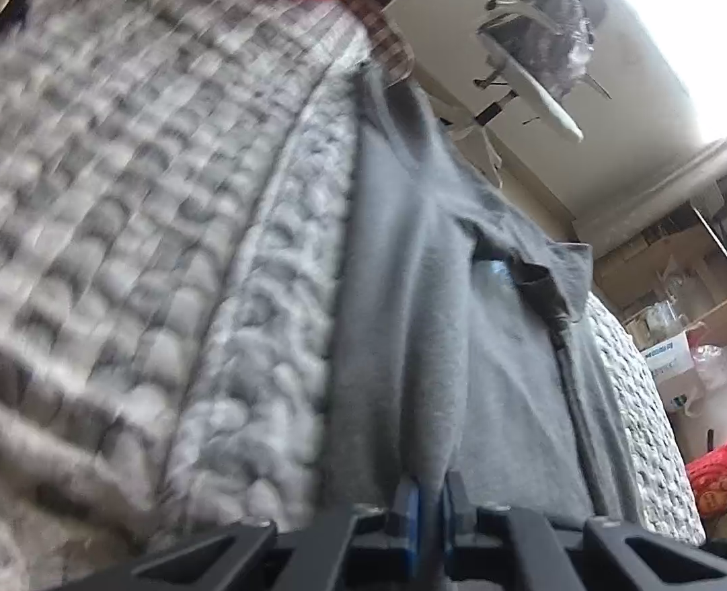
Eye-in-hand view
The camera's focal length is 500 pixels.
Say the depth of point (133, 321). Somewhere near 6.8 inches.
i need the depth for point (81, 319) Somewhere near 6.3 inches.
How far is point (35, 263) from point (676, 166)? ~112.0 inches
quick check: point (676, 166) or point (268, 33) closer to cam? It looks like point (268, 33) is nearer.
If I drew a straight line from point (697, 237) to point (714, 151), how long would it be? About 19.2 inches apart.
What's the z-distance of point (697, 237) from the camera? That's 89.2 inches.
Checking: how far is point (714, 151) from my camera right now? Depth: 82.6 inches.
